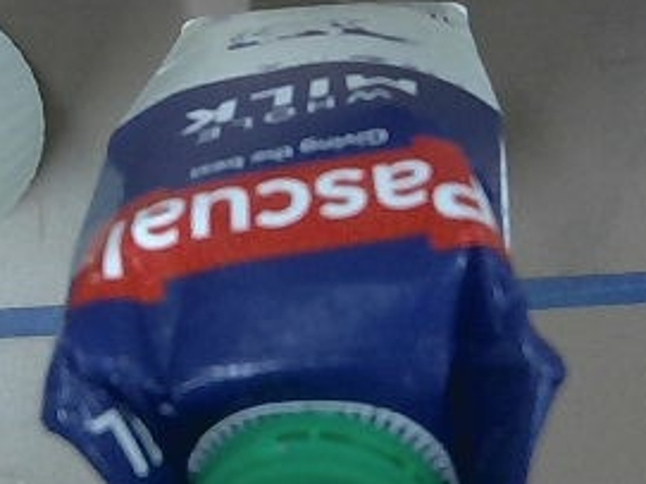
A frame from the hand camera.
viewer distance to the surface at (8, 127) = 29 centimeters
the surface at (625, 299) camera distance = 34 centimeters
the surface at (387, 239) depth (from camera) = 13 centimeters
